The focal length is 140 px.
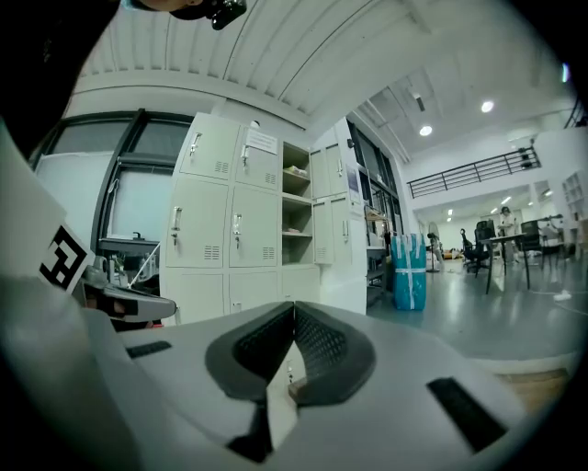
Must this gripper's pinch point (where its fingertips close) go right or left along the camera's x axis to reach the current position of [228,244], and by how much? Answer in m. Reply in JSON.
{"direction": "left", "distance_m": 0.310}

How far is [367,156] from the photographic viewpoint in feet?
12.296

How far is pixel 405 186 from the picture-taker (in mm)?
4702

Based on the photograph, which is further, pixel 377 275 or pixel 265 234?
pixel 377 275

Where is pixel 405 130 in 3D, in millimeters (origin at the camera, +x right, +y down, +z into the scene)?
(4165, -3829, 3548)

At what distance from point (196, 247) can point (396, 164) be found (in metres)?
6.912

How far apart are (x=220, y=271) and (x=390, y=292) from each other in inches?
90.31

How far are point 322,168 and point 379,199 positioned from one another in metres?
3.620

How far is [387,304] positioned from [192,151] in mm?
2428

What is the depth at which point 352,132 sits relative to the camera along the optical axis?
343.0cm

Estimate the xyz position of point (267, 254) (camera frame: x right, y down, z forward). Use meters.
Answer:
(-0.138, 0.114, 0.747)

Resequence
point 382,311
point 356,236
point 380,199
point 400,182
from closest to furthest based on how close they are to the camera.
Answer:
point 356,236 → point 382,311 → point 380,199 → point 400,182

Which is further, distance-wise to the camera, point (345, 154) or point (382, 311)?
point (345, 154)

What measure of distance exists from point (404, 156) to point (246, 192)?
7.304 meters

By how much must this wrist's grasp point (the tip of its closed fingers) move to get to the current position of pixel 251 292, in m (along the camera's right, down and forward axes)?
(-0.208, 0.249, 0.561)

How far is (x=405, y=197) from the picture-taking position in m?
4.448

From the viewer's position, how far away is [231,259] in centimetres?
64.1

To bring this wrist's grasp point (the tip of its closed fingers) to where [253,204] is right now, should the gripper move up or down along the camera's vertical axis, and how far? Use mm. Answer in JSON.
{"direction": "up", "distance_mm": 212}

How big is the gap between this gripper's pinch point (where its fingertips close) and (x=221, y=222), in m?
0.640

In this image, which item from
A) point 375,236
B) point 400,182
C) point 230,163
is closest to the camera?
point 230,163

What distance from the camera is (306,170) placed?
1.067 m

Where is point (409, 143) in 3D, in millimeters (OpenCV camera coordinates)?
(4828, -3725, 4133)

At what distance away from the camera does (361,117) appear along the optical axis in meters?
3.269

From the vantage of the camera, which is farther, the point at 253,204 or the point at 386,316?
the point at 386,316

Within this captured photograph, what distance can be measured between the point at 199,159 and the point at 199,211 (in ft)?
0.939

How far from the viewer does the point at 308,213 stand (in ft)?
3.507

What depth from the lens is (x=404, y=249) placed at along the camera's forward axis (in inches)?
53.22
